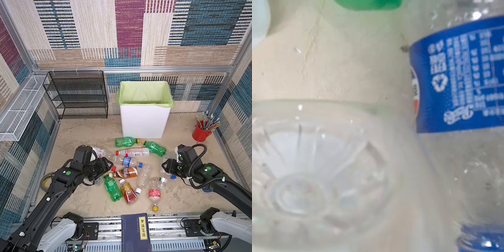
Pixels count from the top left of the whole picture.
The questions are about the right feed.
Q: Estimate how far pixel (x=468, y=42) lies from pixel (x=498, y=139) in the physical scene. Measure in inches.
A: 1.5in
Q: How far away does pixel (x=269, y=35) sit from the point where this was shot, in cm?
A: 23.5cm
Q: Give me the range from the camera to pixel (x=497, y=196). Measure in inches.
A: 5.8in
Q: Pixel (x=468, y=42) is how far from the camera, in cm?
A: 14.4cm
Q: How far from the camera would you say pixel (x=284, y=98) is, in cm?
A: 22.9cm
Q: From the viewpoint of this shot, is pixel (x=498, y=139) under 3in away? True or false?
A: false
